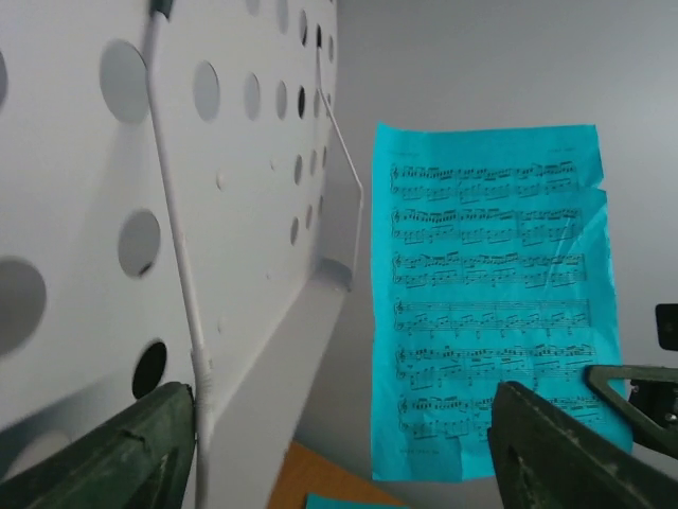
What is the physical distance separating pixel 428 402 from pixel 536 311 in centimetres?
11.4

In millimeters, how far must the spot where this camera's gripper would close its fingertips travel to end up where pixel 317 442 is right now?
901

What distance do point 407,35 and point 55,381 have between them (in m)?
0.754

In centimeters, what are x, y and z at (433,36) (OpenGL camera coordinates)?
(16.4, 36.6, -68.7)

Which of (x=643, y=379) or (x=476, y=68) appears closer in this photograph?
(x=643, y=379)

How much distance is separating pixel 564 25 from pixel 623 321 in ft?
1.512

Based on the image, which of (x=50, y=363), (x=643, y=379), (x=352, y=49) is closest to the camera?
(x=50, y=363)

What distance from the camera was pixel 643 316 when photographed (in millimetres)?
627

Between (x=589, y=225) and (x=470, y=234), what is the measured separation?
100 mm

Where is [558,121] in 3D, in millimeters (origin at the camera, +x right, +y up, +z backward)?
(345, 208, -635)

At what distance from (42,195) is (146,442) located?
5.5 cm

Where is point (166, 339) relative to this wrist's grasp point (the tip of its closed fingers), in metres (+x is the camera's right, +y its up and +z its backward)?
(-0.059, 0.006, -0.045)

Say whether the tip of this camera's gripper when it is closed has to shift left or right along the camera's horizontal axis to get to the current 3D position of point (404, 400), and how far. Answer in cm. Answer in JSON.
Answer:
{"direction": "right", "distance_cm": 5.1}

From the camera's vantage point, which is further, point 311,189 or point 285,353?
point 311,189

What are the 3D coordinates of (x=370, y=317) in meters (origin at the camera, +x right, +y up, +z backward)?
(0.070, -0.124, -0.834)

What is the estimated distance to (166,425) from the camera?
0.083m

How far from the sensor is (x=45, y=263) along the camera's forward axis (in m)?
0.089

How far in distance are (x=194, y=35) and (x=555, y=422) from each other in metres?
0.147

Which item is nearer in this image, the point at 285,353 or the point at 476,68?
the point at 285,353

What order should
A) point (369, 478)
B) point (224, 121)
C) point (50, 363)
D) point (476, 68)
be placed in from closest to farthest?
point (50, 363) < point (224, 121) < point (476, 68) < point (369, 478)

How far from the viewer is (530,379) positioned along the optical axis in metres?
0.325

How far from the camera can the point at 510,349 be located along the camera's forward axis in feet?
1.070

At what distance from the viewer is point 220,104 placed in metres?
0.159

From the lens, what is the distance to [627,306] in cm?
63.3

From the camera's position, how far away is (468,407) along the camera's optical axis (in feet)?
1.043

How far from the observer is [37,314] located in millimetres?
88

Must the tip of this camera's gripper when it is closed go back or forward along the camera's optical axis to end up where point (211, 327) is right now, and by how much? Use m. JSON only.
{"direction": "forward", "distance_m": 0.080}
